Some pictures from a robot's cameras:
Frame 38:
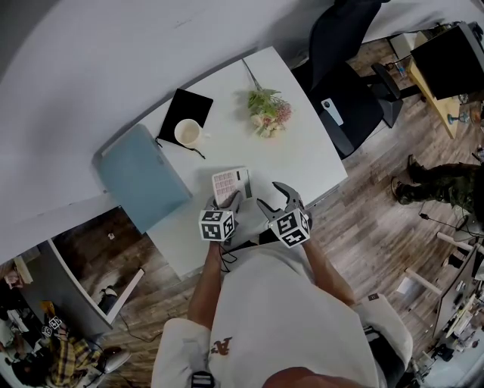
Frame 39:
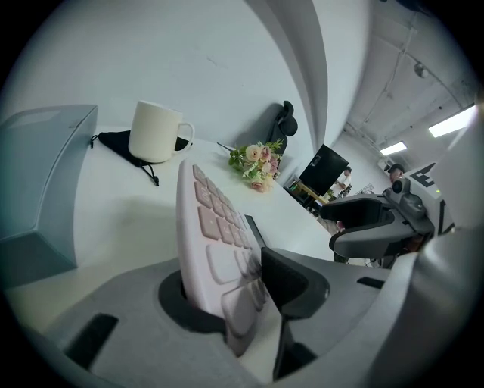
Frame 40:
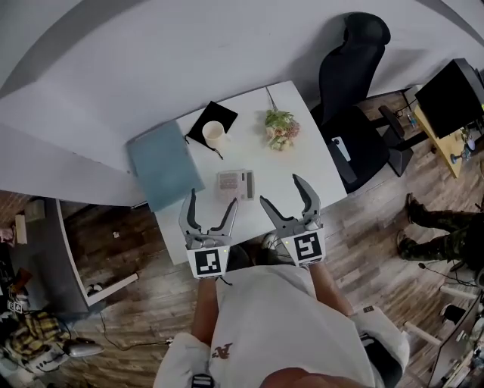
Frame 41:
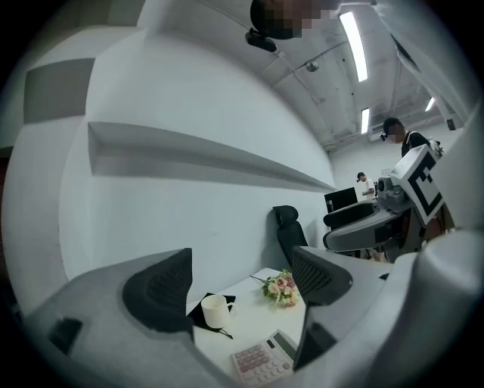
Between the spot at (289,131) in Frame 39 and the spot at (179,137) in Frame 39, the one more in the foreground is the spot at (179,137) in Frame 39.
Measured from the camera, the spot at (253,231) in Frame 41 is 75.1 centimetres away.
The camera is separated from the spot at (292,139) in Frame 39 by 116.8 centimetres.
